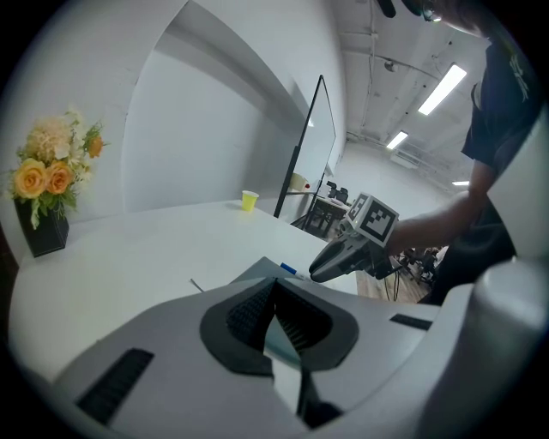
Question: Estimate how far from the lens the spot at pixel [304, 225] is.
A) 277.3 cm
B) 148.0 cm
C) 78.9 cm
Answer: A) 277.3 cm

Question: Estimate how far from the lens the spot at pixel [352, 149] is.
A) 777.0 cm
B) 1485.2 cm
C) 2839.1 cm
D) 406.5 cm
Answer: D) 406.5 cm

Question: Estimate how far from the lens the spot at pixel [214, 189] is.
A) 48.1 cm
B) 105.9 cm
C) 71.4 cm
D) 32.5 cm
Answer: C) 71.4 cm

